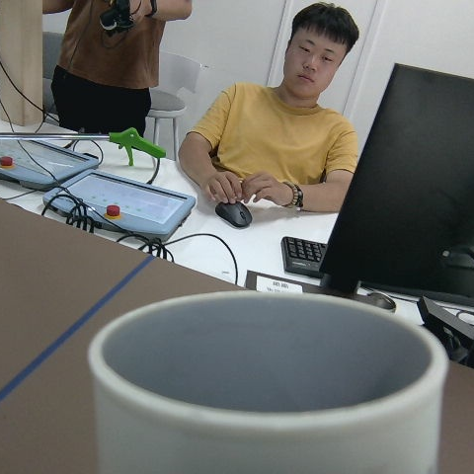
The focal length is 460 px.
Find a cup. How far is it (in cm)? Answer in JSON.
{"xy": [240, 382], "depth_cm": 15.4}
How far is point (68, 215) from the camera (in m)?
0.979
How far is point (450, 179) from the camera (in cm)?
62.5
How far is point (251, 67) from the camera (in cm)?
243.1
